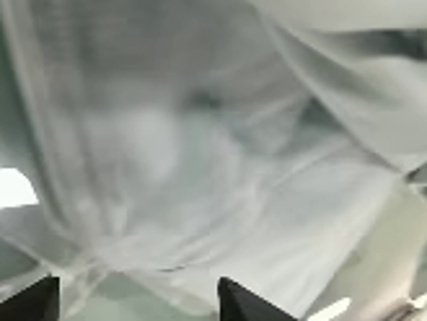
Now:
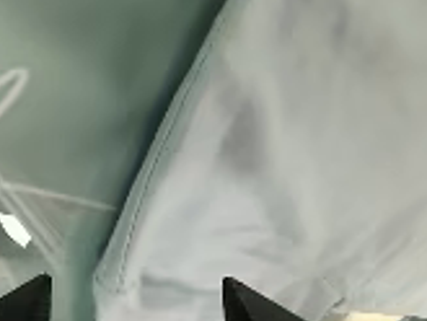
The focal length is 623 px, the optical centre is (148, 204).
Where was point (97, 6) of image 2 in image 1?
out of view
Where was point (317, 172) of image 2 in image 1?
out of view
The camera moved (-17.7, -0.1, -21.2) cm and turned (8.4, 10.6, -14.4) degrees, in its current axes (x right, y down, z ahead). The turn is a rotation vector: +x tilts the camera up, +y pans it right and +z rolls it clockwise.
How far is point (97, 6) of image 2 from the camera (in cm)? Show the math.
In image 1: out of view, so can't triangulate
Depth by eye ~ 14.2 cm
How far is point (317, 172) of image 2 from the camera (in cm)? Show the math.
In image 1: out of view, so can't triangulate
Depth by eye ~ 27.1 cm
